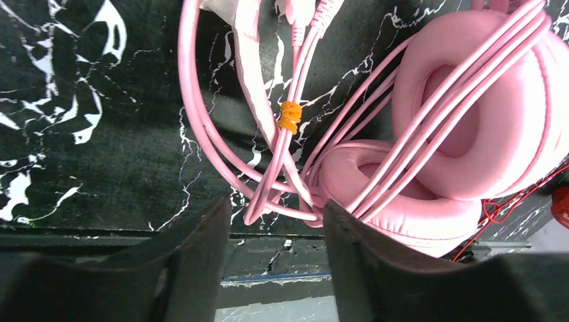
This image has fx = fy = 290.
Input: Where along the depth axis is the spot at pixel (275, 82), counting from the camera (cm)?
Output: Somewhere near 18.0 centimetres.
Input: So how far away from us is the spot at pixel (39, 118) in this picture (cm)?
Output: Somewhere near 14.5 centimetres.
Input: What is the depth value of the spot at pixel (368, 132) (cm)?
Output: 23.6 centimetres from the camera.
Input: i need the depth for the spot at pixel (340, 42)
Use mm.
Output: I'd say 178 millimetres.
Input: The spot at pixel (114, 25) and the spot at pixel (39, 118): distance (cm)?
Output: approx 6.3 centimetres
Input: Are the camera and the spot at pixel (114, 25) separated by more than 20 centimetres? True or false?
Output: false
